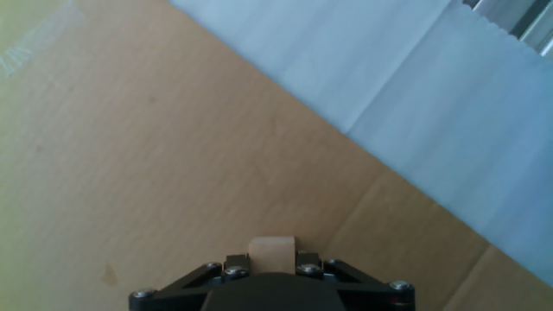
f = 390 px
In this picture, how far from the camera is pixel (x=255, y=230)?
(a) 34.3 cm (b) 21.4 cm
(b)
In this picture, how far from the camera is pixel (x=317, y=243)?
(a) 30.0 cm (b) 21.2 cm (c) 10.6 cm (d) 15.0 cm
(b)
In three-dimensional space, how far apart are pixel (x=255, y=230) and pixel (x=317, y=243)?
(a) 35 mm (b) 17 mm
(a)
